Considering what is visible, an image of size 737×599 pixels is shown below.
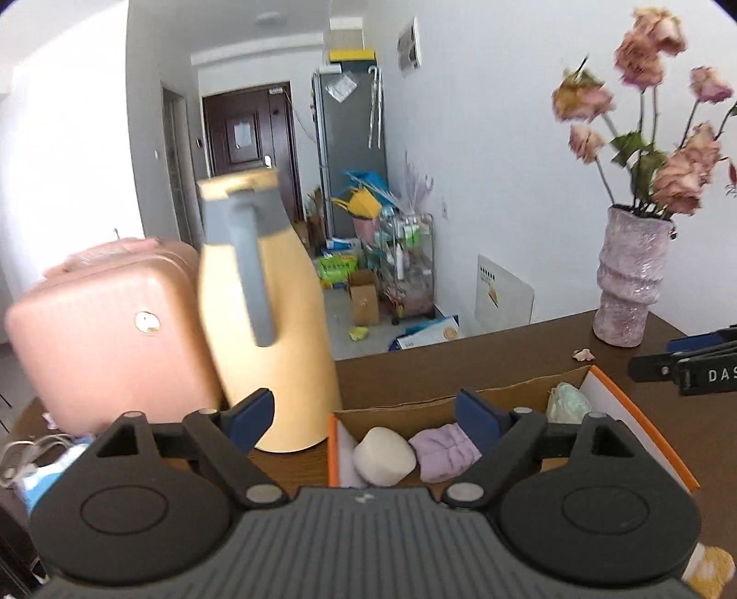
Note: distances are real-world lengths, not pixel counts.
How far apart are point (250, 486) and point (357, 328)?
201.2 cm

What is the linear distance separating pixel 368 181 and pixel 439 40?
117.1 centimetres

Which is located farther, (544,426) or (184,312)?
(184,312)

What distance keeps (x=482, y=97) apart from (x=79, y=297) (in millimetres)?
1424

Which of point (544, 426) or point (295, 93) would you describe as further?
point (295, 93)

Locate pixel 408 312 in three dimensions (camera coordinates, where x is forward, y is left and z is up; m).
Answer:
(2.112, -0.254, -0.021)

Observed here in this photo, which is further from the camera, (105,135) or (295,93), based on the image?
(295,93)

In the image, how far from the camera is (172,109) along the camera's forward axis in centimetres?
276.5

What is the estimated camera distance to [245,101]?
356.6 centimetres

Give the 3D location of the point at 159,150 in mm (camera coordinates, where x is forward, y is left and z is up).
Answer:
(2357, 1788, 1365)

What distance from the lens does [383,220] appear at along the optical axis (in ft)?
6.908

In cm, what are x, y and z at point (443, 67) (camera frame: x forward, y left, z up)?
(135.0, -37.4, 117.3)

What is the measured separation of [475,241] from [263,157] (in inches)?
134.95

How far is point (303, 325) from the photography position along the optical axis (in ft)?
1.080

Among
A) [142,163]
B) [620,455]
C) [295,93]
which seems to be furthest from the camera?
[295,93]

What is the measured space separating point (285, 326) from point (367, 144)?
266.5 centimetres

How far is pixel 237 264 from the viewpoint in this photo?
0.804 feet

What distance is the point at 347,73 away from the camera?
229.9 centimetres

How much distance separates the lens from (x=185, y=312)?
33.5 cm

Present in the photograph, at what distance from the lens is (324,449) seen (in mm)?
378

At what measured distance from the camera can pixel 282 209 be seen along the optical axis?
31.8 centimetres

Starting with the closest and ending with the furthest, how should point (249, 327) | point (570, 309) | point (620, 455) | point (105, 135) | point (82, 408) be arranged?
point (620, 455)
point (249, 327)
point (82, 408)
point (570, 309)
point (105, 135)

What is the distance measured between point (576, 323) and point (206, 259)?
24.63 inches
